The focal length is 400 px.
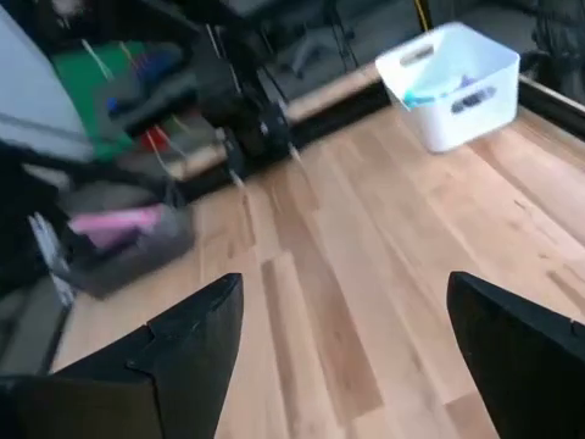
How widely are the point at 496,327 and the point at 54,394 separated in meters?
0.078

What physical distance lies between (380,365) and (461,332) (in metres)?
0.284

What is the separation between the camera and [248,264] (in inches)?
21.01

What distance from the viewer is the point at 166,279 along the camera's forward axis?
1.922 ft

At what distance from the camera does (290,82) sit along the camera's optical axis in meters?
3.284

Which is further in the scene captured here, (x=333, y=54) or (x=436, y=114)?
(x=333, y=54)

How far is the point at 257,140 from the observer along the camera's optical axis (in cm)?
66.9

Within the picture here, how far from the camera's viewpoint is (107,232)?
63.4 cm

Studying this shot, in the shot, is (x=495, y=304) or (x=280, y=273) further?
(x=280, y=273)

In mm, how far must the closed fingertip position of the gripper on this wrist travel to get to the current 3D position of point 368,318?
304

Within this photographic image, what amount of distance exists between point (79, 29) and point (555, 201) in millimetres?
474

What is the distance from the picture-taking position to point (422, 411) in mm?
314

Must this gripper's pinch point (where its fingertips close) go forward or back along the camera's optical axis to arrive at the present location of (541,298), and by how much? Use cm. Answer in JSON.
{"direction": "forward", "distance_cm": 22.5}

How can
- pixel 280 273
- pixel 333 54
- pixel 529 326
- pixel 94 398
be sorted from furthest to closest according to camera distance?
1. pixel 333 54
2. pixel 280 273
3. pixel 529 326
4. pixel 94 398

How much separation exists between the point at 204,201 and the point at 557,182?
1.729 ft

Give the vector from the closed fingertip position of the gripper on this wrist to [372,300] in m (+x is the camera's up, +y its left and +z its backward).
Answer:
(-0.066, -0.067, -0.300)

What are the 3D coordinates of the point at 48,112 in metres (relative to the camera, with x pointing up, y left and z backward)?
(0.908, 2.077, -3.440)

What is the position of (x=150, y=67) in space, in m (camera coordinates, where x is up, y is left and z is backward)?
(0.450, 0.419, -1.185)

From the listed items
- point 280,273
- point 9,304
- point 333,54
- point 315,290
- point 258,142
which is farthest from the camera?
point 333,54

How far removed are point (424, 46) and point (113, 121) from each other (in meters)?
0.825

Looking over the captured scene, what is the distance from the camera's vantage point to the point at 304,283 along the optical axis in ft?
1.529

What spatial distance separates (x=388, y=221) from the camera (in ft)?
1.573

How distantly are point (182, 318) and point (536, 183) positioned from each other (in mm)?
455

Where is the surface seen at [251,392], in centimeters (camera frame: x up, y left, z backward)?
(-17.2, 4.0, -39.4)

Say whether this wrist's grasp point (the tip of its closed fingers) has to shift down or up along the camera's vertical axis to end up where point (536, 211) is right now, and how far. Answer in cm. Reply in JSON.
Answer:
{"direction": "up", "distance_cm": 2.7}

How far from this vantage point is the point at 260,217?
0.595 m

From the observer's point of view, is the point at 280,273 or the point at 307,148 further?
the point at 307,148
